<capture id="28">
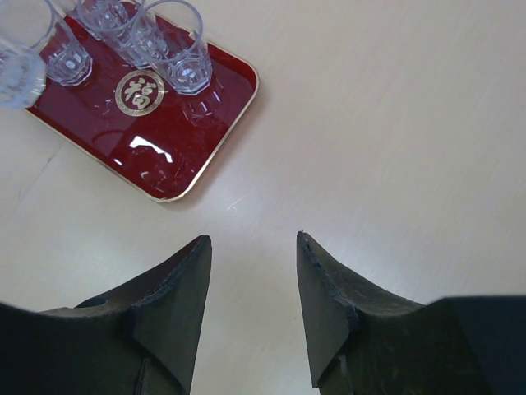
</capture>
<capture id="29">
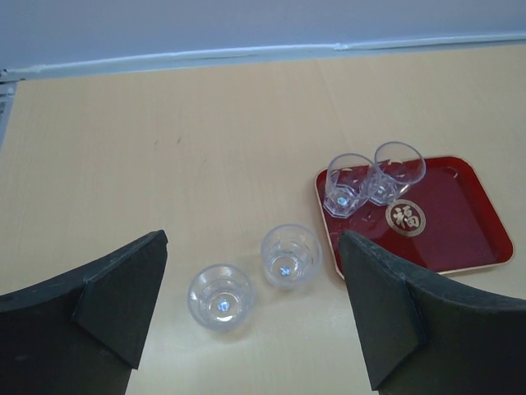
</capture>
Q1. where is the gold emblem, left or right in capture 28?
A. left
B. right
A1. A

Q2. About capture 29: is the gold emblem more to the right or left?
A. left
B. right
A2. B

